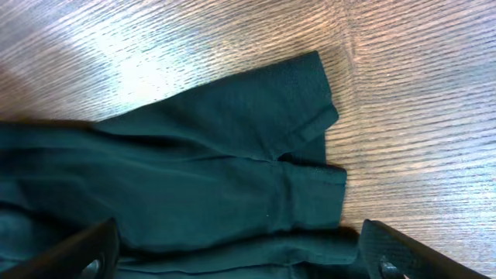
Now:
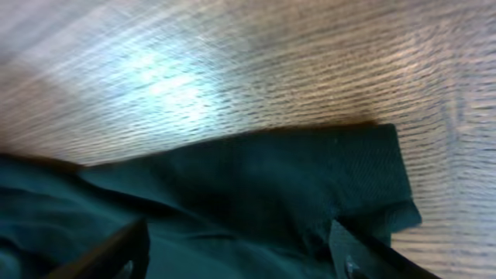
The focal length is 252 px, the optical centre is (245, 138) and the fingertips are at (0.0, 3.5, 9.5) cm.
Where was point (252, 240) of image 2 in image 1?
[234, 156]
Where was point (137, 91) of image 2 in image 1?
[143, 54]
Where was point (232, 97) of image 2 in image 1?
[216, 51]
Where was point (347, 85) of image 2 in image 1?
[290, 37]
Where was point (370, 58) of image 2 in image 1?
[301, 18]
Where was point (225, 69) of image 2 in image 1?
[210, 32]
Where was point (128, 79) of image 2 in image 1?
[135, 44]
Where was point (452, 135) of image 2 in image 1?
[351, 63]
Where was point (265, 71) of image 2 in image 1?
[237, 31]
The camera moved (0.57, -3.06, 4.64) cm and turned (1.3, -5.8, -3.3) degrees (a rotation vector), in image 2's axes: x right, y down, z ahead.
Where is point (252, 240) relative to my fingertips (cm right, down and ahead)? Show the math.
Same point in image 1: (234, 156)
Lens distortion: small
With the camera's turn undone = (234, 156) rotated by (-1.3, 5.8, 3.3) degrees = (258, 162)
Shift in y = 162 - 240 = -78 px
Pixels from centre = 162 - 138 = 24 px
Depth = (focal length * move down - pixels from centre * move ahead) / shift = (252 * (-3.06) - 24 * 4.64) / (-78) = (-771.12 - 111.36) / (-78) = -882.48 / (-78) = 11.3 cm
Right of the camera = (x - centre x) * depth / focal length = (252 - 245) * 11.3 / 252 = 0.3 cm
Down from the camera = (y - centre y) * depth / focal length = (240 - 138) * 11.3 / 252 = 4.6 cm
From the fingertips = (right, down, depth) - fingertips = (0.3, 4.6, 11.3) - (0.0, 3.5, 9.5) = (0.3, 1.1, 1.8) cm
If I closed now, would that point be between the fingertips? maybe
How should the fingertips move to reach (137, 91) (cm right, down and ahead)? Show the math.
Same point in image 1: (143, 54)
Lens distortion: small
With the camera's turn undone = (143, 54) rotated by (-1.3, 5.8, 3.3) degrees = (177, 58)
Shift in x = 177 - 137 = 40 px
Pixels from centre = 177 - 245 = -68 px
Depth = (focal length * move right - pixels from centre * move ahead) / shift = (252 * 0.57 - (-68) * 4.64) / 40 = (143.64 - (-315.52)) / 40 = 459.16 / 40 = 11.5 cm
Right of the camera = (x - centre x) * depth / focal length = (137 - 245) * 11.5 / 252 = -4.9 cm
Down from the camera = (y - centre y) * depth / focal length = (91 - 138) * 11.5 / 252 = -2.1 cm
From the fingertips = (right, down, depth) - fingertips = (-4.9, -2.1, 11.5) - (0.0, 3.5, 9.5) = (-4.9, -5.6, 2.0) cm
If I closed now, would that point be between the fingertips? no
